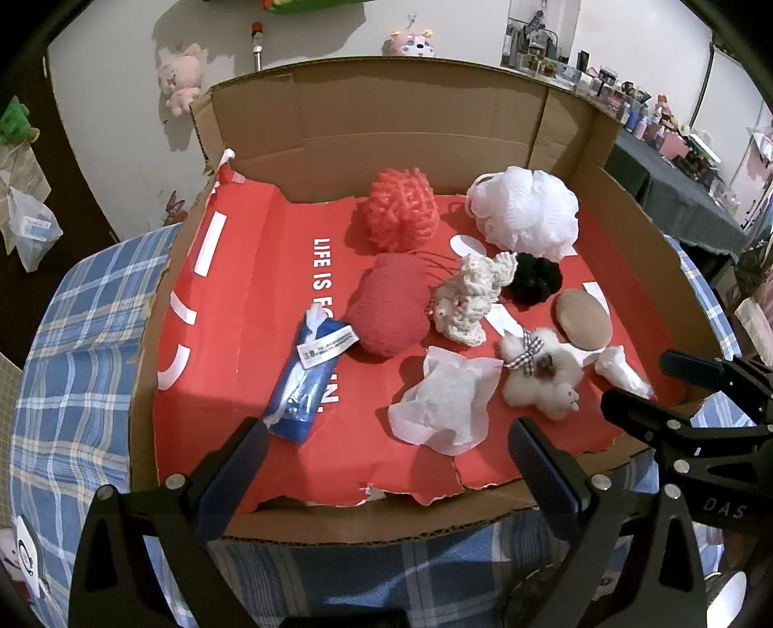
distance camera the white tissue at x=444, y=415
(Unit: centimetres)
It's roughly 15 cm from the lens.

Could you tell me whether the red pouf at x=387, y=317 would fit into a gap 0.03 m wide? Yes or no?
No.

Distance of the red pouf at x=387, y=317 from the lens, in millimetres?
The red pouf at x=387, y=317 sits about 161 mm away.

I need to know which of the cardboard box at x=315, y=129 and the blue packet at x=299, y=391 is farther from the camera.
the cardboard box

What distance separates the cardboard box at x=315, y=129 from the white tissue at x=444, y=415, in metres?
Straight line: 0.23 m.

